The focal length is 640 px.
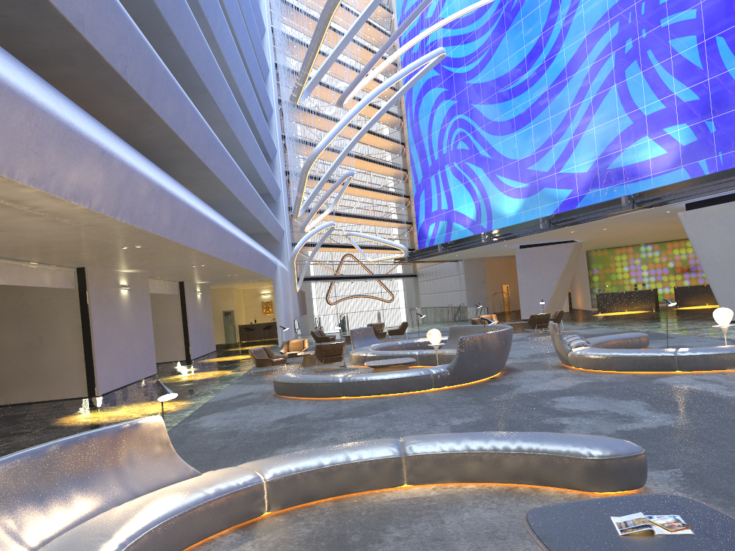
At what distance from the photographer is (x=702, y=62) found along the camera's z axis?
21.1m

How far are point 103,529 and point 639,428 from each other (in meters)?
6.09

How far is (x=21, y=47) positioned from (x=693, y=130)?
2018 cm

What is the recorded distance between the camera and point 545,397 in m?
10.4

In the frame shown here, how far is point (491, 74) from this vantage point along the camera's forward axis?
32989 millimetres

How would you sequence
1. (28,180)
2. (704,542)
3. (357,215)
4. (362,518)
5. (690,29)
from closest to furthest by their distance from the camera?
(704,542), (362,518), (28,180), (690,29), (357,215)

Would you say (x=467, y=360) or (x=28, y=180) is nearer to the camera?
(x=28, y=180)

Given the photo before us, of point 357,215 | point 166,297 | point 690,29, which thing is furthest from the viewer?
point 357,215

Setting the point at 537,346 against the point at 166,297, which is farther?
the point at 166,297

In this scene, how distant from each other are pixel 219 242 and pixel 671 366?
1164 cm

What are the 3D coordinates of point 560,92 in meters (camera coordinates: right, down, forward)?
(8.49, -8.98, 27.94)

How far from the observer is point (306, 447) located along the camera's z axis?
8374mm

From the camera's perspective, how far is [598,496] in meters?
5.42

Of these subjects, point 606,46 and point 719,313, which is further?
point 606,46

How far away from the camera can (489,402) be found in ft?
34.4

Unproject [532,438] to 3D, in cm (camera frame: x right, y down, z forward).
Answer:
(155, 132, 595)

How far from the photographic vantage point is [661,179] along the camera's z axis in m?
23.1

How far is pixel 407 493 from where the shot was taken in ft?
19.7

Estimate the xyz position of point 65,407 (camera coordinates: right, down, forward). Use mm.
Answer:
(-7200, 2623, 15175)

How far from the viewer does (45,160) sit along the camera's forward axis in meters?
7.13

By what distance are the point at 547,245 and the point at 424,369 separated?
24288 millimetres

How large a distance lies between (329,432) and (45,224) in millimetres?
5316

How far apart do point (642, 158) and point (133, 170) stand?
790 inches
